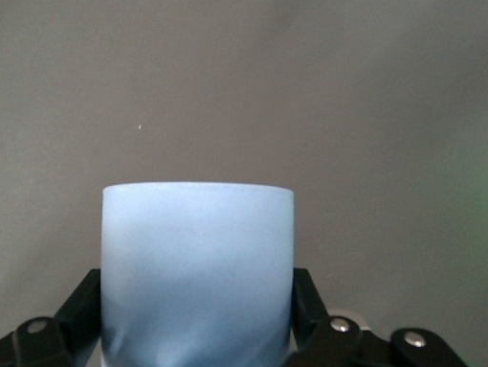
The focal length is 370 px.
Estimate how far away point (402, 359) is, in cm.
9.7
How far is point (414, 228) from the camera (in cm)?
52.4
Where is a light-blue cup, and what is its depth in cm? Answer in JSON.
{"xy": [197, 253], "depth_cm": 10.7}
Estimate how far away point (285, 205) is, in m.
0.125
